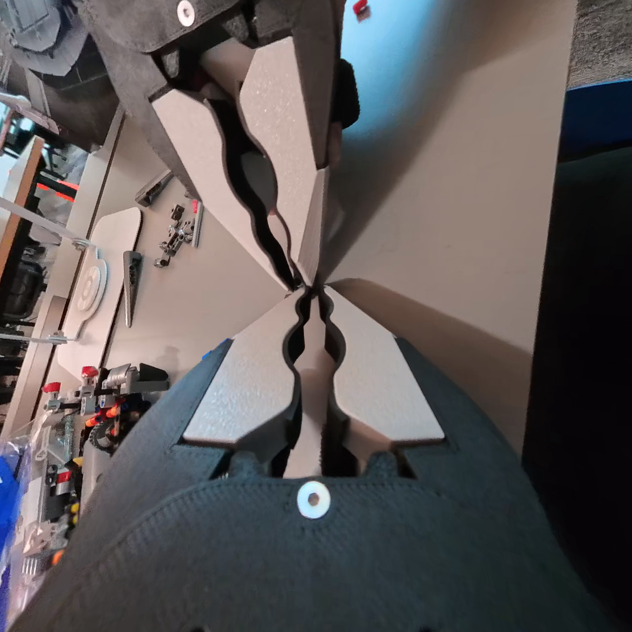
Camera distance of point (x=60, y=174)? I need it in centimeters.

About 411.9 cm

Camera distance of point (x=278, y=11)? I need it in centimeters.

About 8.5 cm

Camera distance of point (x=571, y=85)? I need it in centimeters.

About 75.7 cm

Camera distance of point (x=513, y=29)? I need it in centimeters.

About 12.6 cm

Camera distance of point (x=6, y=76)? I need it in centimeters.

About 40.2 cm

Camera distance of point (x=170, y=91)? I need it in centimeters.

About 10.5 cm

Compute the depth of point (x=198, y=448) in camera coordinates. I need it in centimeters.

About 6.2 cm

